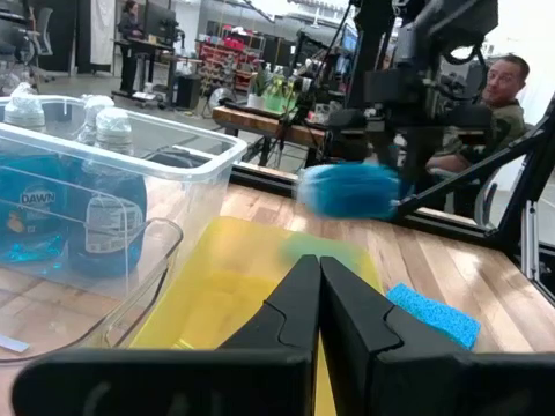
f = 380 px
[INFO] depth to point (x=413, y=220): 813 mm
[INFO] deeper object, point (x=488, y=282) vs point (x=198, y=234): point (x=488, y=282)
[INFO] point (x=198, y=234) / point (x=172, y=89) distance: 4363 mm
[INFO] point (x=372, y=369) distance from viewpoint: 61 mm
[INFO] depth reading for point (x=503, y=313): 534 mm
